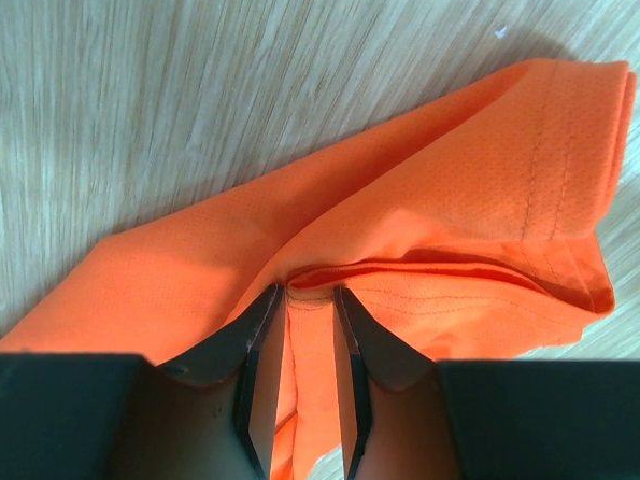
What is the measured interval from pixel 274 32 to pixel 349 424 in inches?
3.92

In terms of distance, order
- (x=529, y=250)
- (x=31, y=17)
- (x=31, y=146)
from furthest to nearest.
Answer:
(x=529, y=250) > (x=31, y=146) > (x=31, y=17)

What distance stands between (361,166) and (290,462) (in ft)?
0.71

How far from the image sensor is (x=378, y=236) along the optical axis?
0.13 metres

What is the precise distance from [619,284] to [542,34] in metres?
0.13

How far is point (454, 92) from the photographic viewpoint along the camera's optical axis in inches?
4.93

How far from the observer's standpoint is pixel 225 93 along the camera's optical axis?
0.406ft

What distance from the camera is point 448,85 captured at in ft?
0.41

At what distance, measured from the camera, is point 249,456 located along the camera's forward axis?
0.08 metres

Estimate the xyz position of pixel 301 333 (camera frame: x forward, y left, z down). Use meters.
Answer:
(0.168, 0.007, 0.037)

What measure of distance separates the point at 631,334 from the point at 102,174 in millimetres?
252

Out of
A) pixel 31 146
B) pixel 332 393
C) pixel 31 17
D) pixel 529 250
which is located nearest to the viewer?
pixel 31 17

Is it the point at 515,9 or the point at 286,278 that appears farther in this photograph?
the point at 286,278

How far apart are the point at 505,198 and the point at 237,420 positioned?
0.09 m

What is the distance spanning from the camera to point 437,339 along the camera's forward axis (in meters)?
0.19

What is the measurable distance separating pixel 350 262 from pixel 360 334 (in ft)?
0.15

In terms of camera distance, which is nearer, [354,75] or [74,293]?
[354,75]

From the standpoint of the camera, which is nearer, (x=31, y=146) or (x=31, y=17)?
(x=31, y=17)

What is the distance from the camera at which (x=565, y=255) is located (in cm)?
16.0

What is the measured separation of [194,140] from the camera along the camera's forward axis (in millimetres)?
134

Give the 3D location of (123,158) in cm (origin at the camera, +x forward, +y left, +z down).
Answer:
(13.7, 6.5, -2.7)

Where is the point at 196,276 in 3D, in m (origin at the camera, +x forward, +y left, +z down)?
(0.159, 0.047, 0.014)

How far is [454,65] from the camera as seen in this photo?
12.1 centimetres
